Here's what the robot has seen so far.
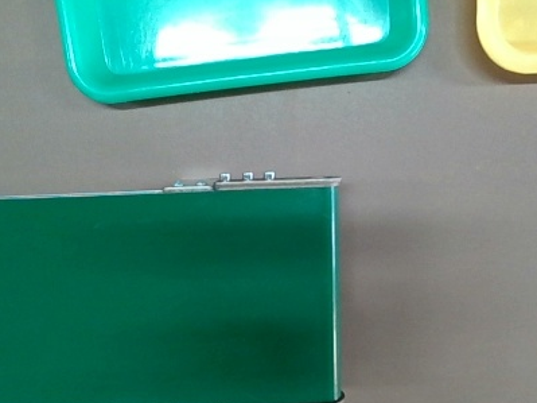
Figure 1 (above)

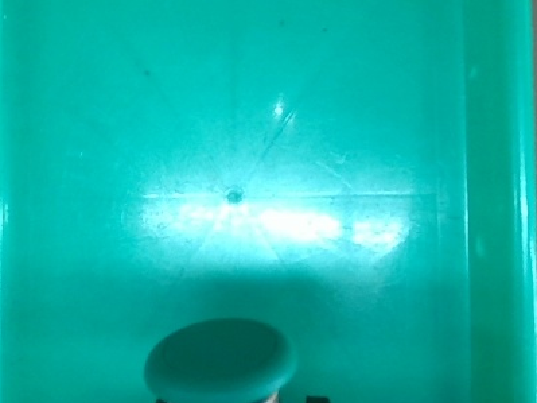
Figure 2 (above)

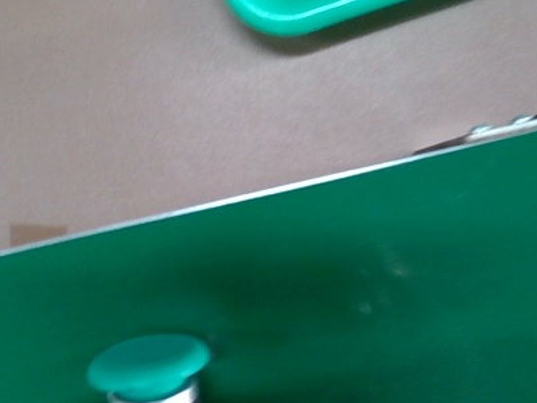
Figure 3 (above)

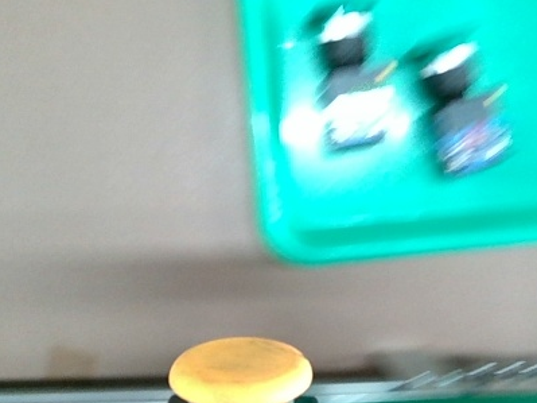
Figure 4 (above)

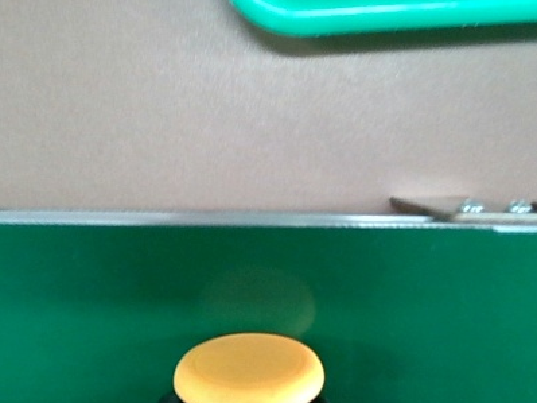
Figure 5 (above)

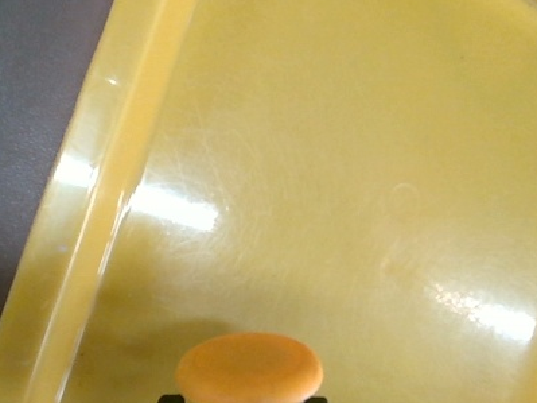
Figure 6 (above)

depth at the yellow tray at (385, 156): 22.4 centimeters
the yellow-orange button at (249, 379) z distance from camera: 13.7 centimeters
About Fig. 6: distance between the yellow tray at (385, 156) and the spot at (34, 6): 14.5 centimeters
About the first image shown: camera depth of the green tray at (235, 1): 38.7 centimeters
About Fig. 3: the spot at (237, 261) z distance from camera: 18.1 centimeters
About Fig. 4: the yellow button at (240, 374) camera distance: 13.8 centimeters
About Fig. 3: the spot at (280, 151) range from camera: 25.0 centimeters
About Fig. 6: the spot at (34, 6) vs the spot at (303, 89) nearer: the spot at (34, 6)
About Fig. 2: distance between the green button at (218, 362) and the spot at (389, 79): 16.2 centimeters
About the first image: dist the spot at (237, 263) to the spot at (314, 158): 10.9 centimeters
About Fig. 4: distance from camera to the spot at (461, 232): 29.9 centimeters
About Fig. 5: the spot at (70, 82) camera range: 21.4 centimeters
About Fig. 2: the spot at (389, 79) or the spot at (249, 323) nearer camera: the spot at (249, 323)
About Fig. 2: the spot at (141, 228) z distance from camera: 23.5 centimeters
